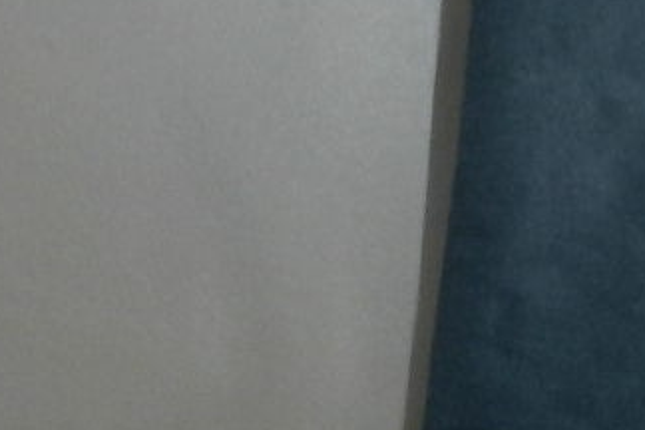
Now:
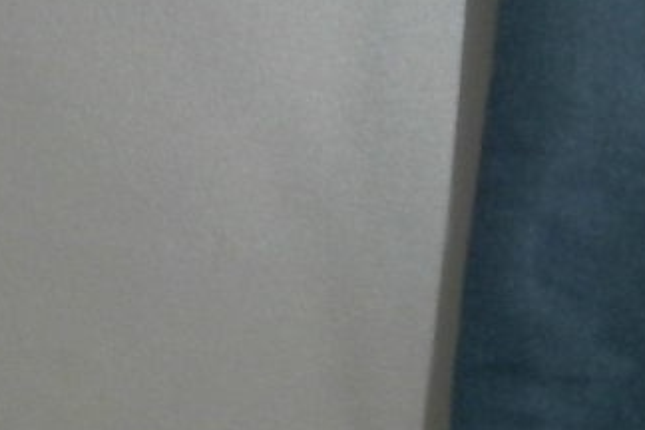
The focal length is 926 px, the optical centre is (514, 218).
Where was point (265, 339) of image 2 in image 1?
[253, 412]
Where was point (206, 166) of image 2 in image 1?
[198, 256]
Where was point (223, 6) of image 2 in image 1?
[214, 112]
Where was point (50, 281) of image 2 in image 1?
[59, 366]
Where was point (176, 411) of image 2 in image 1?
out of view
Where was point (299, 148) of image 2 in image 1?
[283, 237]
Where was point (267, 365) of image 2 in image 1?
out of view
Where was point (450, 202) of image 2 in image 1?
[420, 281]
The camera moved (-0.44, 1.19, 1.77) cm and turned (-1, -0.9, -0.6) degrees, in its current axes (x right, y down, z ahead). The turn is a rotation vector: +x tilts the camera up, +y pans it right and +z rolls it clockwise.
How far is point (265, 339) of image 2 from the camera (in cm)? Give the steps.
In image 1: (253, 412)
Lens distortion: small
With the camera's turn undone = (253, 412) rotated by (1, 0.9, 0.6) degrees = (268, 392)
Shift in y = 392 - 339 = 53 px
Pixels from centre = 392 - 218 = 174 px
Depth = (focal length · move down - pixels from centre · move ahead) / shift = (926 · 1.19 - 174 · 1.77) / 53 = (1101.94 - 307.98) / 53 = 793.96 / 53 = 15.0 cm
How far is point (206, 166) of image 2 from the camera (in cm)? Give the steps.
In image 1: (198, 256)
Lens distortion: small
With the camera's turn undone = (198, 256) rotated by (1, 0.9, 0.6) degrees = (214, 236)
Shift in y = 236 - 166 = 70 px
Pixels from centre = 236 - 218 = 18 px
Depth = (focal length · move down - pixels from centre · move ahead) / shift = (926 · 1.19 - 18 · 1.77) / 70 = (1101.94 - 31.86) / 70 = 1070.08 / 70 = 15.3 cm
